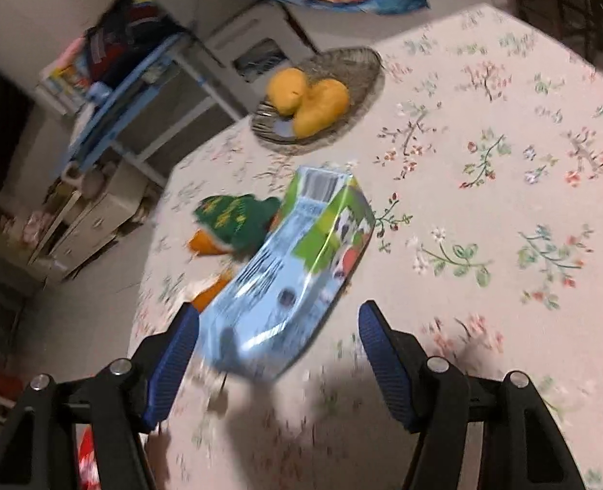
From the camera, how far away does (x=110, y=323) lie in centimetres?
120.2

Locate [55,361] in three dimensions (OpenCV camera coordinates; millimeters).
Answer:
(-1765, 887, 1489)

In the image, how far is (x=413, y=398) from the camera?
0.07 meters

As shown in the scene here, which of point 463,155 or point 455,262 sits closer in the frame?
point 455,262

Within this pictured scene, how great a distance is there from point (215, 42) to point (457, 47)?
0.97m

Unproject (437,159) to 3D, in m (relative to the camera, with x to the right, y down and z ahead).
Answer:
(0.088, -0.054, 0.172)

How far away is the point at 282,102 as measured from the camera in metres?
0.28

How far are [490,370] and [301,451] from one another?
0.10 m

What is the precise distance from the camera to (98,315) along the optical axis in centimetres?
132.6

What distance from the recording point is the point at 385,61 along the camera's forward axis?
0.832 ft

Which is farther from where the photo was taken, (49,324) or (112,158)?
(49,324)

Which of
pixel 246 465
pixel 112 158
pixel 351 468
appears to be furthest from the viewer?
pixel 112 158

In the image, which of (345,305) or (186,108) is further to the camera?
(186,108)

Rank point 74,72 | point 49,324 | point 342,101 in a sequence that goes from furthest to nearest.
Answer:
point 49,324 > point 74,72 > point 342,101

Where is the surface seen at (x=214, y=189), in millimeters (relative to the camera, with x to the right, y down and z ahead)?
(-90, -58, 298)

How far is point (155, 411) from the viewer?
63 millimetres

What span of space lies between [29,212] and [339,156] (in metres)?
2.83

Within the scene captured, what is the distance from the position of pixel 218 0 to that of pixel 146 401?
53.22 inches

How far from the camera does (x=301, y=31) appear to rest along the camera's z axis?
881 mm

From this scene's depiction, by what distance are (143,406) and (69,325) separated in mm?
2218

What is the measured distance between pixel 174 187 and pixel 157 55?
26.17 inches

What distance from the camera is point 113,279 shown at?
1.40 meters

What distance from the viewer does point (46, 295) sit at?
238.5 cm
